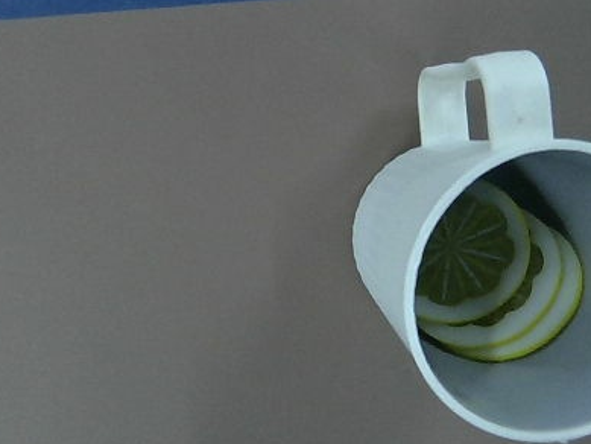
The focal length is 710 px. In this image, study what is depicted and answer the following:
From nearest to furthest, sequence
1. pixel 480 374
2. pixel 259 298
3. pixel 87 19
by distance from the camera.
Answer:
1. pixel 480 374
2. pixel 87 19
3. pixel 259 298

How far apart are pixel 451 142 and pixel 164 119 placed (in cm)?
11.0

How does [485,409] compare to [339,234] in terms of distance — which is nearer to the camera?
[485,409]

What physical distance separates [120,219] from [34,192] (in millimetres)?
36

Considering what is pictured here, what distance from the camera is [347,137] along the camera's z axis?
0.929 feet

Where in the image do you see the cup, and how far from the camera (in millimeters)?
(524,285), 253 millimeters

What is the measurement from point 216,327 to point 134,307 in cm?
3.4

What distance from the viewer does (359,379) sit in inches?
11.74

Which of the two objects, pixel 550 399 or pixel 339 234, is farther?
pixel 339 234

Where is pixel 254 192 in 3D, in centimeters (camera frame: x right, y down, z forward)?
(-1.7, -1.2, 28.3)

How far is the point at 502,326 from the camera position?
25.0 cm

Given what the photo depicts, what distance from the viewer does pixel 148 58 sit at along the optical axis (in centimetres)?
27.1

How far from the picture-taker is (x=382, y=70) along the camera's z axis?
11.06 inches

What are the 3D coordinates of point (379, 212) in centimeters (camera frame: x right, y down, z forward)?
(2.9, -0.4, 24.8)

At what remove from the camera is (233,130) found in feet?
0.91

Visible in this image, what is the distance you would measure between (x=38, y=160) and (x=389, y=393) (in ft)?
0.56

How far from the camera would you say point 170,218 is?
0.28 metres

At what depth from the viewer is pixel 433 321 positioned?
258 mm
